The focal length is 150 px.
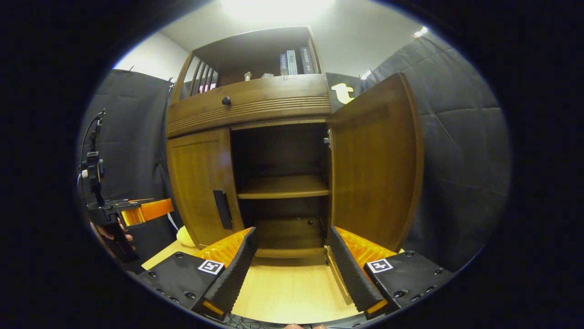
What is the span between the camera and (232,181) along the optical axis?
37.8 cm

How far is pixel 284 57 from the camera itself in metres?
0.412

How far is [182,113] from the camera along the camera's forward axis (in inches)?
13.59

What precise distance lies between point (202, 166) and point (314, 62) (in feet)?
1.801

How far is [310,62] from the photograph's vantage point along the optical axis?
1.307 feet

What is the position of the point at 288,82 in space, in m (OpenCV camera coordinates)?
(-0.012, -0.266, 0.339)

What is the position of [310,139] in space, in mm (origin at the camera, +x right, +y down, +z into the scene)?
(87, -163, 705)

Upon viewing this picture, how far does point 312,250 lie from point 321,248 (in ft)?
0.126

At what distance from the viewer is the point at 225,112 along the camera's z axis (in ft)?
1.141

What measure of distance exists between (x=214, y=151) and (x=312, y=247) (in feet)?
1.699

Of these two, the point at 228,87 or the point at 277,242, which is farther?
the point at 277,242

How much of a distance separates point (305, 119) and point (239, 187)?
0.310 m

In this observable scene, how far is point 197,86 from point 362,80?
1370mm

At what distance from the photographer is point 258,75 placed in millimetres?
623

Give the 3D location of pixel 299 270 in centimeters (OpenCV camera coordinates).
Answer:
(2.9, 47.4, 45.6)

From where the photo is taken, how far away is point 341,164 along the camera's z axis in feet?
1.009

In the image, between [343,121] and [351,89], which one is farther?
[351,89]

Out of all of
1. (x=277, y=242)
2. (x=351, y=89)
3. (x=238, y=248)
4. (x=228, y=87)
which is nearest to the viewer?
(x=238, y=248)

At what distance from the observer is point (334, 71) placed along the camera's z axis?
40.80 inches

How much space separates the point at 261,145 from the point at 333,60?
4.180 ft

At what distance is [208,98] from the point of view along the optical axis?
0.342m

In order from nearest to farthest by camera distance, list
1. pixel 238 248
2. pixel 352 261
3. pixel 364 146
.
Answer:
1. pixel 352 261
2. pixel 238 248
3. pixel 364 146
